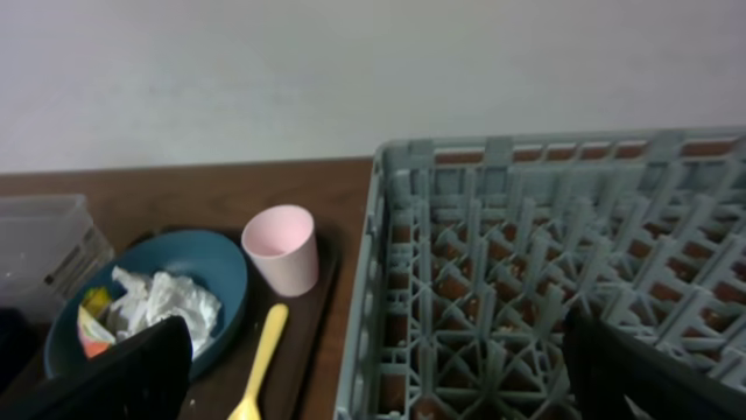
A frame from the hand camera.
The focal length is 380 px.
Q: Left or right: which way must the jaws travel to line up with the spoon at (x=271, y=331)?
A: From what I can see, left.
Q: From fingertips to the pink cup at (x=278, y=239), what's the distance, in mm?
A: Approximately 347 mm.
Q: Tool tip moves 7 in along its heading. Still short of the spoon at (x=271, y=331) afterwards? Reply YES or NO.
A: YES
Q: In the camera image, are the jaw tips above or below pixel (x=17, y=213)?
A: In the camera image, the jaw tips are below pixel (x=17, y=213).
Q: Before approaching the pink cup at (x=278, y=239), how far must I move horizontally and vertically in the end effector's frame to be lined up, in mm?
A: Shift 105 mm to the left and 138 mm down.
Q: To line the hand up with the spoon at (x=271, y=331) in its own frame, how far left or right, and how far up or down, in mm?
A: To center the spoon at (x=271, y=331) on the tool axis, the gripper moves 105 mm to the left and 212 mm down.
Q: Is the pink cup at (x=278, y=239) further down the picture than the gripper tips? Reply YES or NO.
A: NO.
